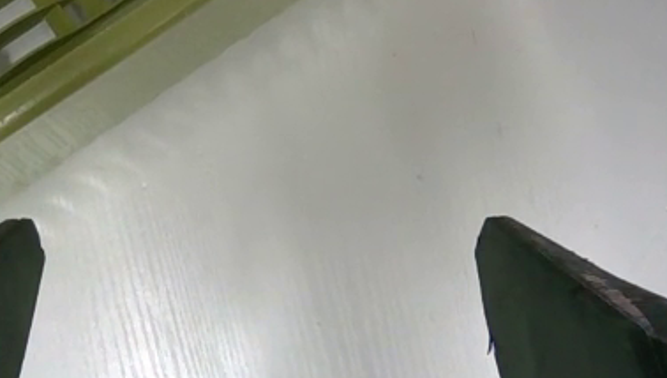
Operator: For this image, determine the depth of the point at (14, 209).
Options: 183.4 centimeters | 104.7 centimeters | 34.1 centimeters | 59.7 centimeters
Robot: 34.1 centimeters
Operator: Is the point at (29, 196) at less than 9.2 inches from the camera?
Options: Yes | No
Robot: No
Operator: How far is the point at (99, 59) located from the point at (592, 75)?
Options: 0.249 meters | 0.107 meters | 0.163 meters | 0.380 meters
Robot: 0.249 meters
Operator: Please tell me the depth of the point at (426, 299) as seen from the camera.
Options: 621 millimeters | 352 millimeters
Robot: 352 millimeters
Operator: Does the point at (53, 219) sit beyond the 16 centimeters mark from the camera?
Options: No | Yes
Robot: Yes
